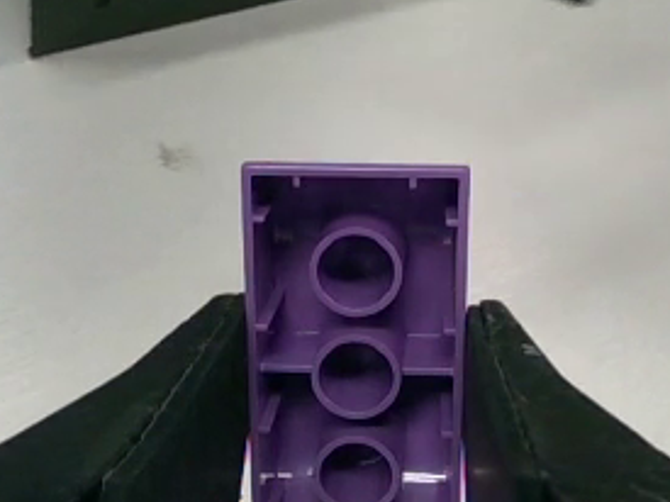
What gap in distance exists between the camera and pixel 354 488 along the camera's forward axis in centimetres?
14.7

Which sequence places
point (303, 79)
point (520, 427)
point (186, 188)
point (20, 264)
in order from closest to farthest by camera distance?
point (520, 427), point (20, 264), point (186, 188), point (303, 79)

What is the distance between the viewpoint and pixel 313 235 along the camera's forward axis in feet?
0.47

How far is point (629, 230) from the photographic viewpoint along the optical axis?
0.51 m

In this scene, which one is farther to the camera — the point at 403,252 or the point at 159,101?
the point at 159,101

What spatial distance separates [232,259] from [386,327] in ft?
0.99

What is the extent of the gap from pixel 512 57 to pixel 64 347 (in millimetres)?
280

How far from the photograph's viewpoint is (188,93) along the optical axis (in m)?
0.46

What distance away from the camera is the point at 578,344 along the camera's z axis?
47.7 cm

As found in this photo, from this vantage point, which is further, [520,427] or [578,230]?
[578,230]

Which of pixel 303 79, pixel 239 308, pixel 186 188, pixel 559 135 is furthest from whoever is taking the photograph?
pixel 559 135

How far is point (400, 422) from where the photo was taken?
0.487 ft

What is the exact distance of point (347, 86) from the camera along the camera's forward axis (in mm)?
484

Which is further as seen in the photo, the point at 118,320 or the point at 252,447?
the point at 118,320

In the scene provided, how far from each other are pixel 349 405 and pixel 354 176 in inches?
1.34

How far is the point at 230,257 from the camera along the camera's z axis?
44.1cm

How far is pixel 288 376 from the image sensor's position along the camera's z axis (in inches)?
5.85

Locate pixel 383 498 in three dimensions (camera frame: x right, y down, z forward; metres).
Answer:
(0.007, 0.037, 0.143)

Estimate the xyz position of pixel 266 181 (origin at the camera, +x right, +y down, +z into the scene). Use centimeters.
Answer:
(-1.0, -1.0, 13.7)

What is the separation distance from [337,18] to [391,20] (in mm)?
30

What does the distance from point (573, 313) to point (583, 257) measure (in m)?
0.03

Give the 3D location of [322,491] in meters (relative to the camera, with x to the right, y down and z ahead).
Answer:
(-0.002, 0.035, 0.143)
